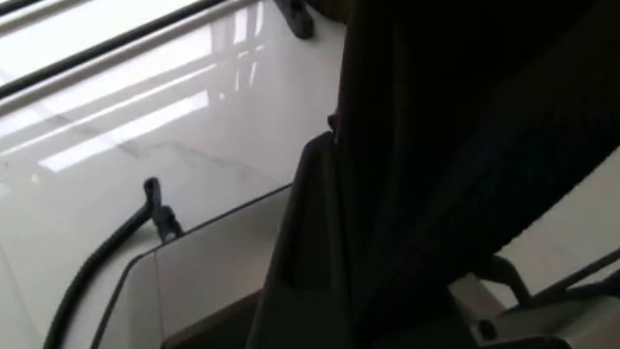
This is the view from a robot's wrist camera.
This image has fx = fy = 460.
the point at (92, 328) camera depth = 67.8 centimetres.
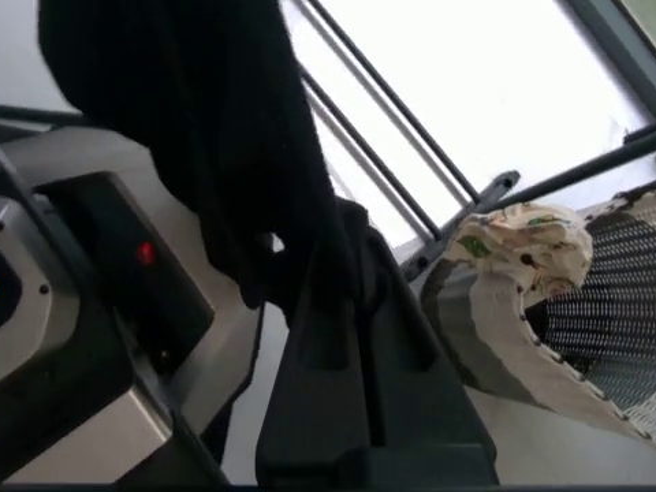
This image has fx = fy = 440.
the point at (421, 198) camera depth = 101.9 centimetres.
